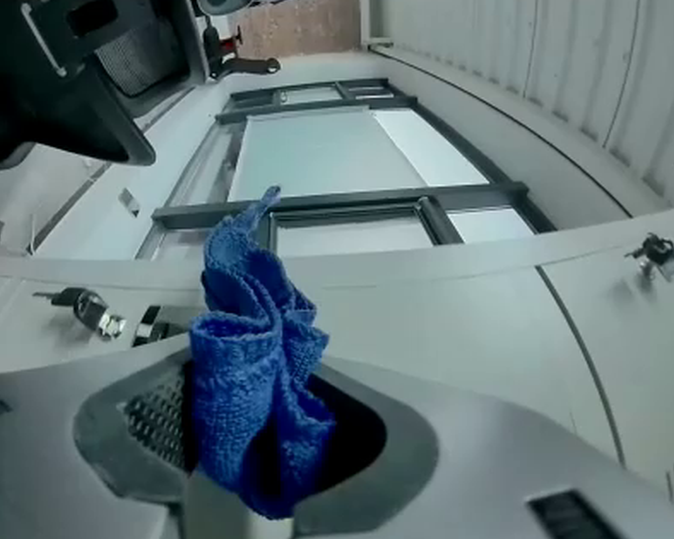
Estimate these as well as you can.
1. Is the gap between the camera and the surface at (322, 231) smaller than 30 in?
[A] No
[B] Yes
[A]
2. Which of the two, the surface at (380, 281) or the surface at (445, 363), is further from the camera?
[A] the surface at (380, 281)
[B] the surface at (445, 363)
[A]
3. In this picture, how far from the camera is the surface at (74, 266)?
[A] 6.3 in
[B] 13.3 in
[A]
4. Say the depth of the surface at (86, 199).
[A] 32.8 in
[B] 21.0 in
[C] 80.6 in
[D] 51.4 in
[A]
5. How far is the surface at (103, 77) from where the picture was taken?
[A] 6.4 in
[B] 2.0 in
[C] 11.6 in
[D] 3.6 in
[A]
